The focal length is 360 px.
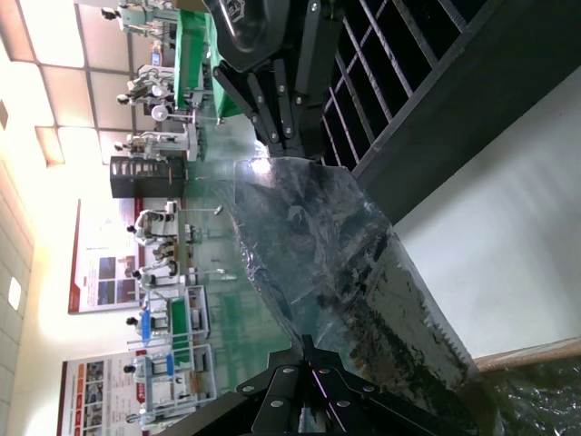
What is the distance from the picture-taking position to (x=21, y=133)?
6.945 m

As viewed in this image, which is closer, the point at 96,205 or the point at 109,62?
the point at 109,62

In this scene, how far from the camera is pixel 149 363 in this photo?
6384mm

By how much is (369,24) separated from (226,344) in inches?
213.58

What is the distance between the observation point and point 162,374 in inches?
253.95

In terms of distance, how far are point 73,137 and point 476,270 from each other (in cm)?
897.3

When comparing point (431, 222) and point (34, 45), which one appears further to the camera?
point (34, 45)

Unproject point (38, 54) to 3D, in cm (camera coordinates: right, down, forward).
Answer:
(-434.9, -281.0, 613.9)

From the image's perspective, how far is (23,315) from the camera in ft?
22.082

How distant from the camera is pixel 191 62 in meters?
4.553

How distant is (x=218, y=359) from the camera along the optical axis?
19.265ft

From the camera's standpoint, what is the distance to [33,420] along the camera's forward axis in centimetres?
616.1

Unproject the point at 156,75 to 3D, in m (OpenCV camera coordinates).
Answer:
(-2.152, -2.297, 5.795)

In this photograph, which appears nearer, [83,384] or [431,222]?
[431,222]

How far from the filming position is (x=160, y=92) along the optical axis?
19.376 ft

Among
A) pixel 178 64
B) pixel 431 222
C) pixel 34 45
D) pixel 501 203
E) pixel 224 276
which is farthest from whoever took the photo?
pixel 34 45

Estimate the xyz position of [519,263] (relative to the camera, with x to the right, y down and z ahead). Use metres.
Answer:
(0.262, 0.054, 0.399)

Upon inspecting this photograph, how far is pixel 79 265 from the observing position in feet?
24.376

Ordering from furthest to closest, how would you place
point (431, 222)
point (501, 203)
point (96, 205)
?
point (96, 205) > point (431, 222) > point (501, 203)

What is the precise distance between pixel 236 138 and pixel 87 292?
5.074 metres

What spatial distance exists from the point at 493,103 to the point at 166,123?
719.4cm

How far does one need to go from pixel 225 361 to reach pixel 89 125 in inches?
225.77

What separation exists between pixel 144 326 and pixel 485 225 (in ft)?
22.080
